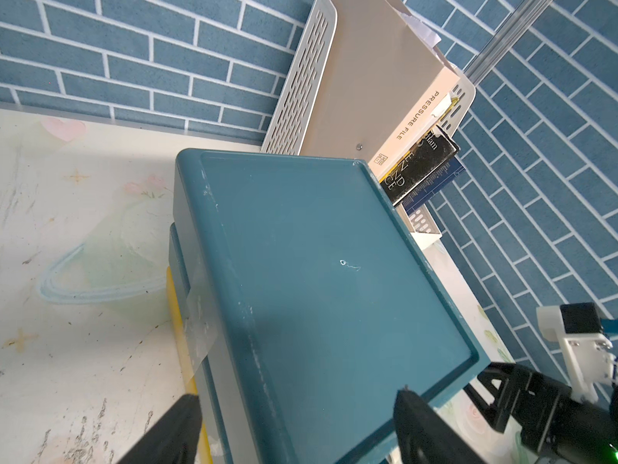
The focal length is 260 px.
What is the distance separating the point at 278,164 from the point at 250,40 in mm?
361

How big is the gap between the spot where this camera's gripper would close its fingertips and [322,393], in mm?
46

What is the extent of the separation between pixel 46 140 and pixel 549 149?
930mm

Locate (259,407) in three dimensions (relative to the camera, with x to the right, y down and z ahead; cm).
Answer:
(-2.3, 7.6, 11.5)

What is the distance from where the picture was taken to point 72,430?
23.0 centimetres

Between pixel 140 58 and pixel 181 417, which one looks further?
pixel 140 58

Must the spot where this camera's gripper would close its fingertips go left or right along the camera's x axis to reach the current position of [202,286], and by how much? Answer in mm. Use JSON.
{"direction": "left", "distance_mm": 63}

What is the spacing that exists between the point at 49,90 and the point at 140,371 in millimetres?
441

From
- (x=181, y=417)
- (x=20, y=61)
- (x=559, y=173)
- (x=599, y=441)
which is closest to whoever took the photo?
(x=181, y=417)

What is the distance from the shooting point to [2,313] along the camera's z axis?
9.93 inches

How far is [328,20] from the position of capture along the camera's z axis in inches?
14.56

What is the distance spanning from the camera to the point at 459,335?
205 mm

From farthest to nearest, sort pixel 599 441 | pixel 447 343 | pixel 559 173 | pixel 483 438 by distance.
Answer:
1. pixel 559 173
2. pixel 483 438
3. pixel 599 441
4. pixel 447 343

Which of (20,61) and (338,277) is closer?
(338,277)

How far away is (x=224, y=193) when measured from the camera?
0.173 m

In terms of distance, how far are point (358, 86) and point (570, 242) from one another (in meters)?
0.566

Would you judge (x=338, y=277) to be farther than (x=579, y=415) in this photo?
No

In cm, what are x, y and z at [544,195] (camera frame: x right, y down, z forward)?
(51.7, -7.2, 60.0)

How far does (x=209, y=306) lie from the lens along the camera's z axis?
0.500ft

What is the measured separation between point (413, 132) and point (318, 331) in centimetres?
25.6

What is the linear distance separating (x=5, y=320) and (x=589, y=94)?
965 millimetres

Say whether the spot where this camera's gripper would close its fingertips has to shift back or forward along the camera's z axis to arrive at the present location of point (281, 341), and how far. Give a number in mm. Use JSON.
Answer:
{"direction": "forward", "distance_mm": 44}

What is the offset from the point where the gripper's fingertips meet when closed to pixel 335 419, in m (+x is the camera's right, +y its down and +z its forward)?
(0.017, 0.032, 0.034)

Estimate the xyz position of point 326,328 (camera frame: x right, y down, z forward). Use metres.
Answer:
(0.010, 0.055, 0.154)

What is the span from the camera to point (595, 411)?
0.812 feet

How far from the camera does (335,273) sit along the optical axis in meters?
0.181

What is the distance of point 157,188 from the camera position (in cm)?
41.5
